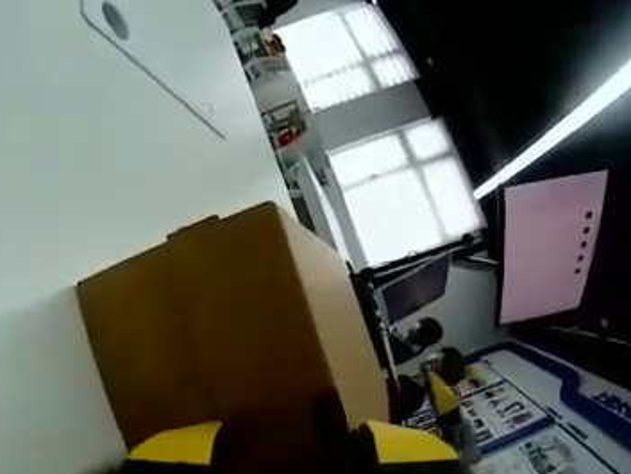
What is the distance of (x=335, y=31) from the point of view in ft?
17.75

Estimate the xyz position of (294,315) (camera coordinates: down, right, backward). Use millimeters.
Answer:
(26, -7, -122)

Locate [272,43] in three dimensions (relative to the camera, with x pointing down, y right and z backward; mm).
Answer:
(-2539, -514, -4472)

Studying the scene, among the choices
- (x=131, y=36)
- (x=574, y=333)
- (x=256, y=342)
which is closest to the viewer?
(x=256, y=342)

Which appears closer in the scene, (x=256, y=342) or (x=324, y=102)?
(x=256, y=342)

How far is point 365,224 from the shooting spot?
5315mm

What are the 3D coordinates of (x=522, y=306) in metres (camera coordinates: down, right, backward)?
(0.210, 0.667, -1.063)

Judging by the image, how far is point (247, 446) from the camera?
109 millimetres

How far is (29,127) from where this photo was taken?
6.49 inches

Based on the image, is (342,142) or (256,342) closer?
(256,342)

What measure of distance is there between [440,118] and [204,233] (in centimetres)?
578.3

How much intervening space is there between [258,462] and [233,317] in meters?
0.05

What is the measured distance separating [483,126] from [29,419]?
192.06 inches

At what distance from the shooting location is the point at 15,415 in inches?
4.03

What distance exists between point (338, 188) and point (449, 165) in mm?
1698

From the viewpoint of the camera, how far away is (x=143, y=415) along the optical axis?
12.4cm

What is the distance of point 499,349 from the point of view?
4775 mm

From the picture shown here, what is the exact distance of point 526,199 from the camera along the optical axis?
0.93 metres

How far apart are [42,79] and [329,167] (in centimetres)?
507.0

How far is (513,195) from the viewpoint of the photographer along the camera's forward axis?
0.93 meters

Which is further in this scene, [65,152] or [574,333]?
[574,333]

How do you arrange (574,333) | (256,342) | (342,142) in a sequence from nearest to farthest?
(256,342) < (574,333) < (342,142)

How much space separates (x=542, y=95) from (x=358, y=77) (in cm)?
308.8
